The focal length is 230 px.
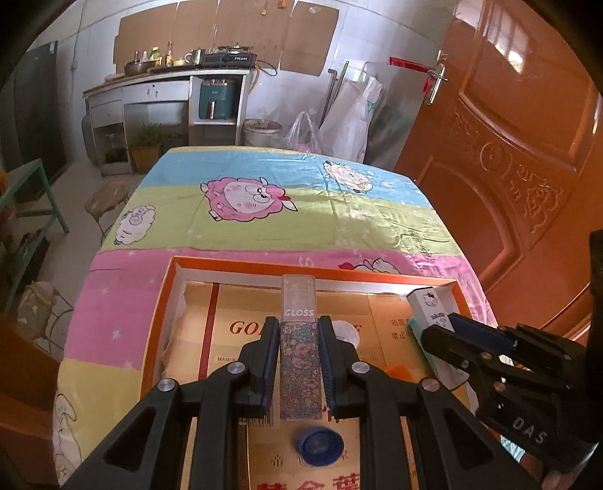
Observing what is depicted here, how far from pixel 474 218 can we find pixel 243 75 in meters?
1.332

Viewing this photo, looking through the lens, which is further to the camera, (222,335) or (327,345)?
(222,335)

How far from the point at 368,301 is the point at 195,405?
0.191 metres

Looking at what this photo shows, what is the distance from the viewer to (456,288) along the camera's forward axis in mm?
224

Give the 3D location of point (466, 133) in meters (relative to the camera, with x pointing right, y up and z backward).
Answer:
(0.519, 0.405, -0.494)

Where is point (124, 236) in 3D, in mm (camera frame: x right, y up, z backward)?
(-205, 32, -213)

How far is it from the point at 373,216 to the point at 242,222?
0.618 feet

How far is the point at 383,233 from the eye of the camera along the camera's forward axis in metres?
0.306

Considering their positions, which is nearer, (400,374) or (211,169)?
(400,374)

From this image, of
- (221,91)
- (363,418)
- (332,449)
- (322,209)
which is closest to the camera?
(363,418)

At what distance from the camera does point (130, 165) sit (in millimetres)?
1238

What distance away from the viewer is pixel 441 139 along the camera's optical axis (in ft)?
1.996

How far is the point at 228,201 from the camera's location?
285 mm

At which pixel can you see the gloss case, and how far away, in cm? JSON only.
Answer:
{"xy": [299, 346], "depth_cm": 10.9}

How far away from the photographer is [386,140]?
1.232m

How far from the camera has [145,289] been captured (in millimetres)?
181

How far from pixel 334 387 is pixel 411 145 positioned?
97.1 cm

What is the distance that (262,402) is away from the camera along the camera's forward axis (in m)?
0.067
